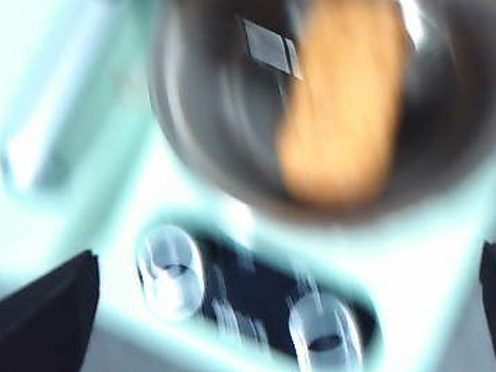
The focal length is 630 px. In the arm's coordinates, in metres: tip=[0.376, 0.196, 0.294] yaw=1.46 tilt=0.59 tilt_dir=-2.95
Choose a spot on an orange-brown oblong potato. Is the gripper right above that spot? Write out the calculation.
Orange-brown oblong potato: at (344, 94)
Where the gripper would land: (366, 250)
Error right in the picture ≈ -0.002 m
Error up in the picture ≈ 0.063 m
Picture right, in the arm's axes = (cos(yaw), sin(yaw)) = (cos(1.46), sin(1.46)) = (0.111, 0.994)
Picture up, in the arm's axes = (-sin(yaw), cos(yaw)) = (-0.994, 0.111)
Move = error right × picture right + error up × picture up = -0.002 × (0.111, 0.994) + 0.063 × (-0.994, 0.111) = (-0.063, 0.005) m
New position = tip + move = (0.376, 0.196) + (-0.063, 0.005) = (0.313, 0.201) m
Length of the move = √((-0.063)² + 0.005²) = 0.063 m
Lined up (within 0.02 m)? 0.063 ≥ 0.02, so no
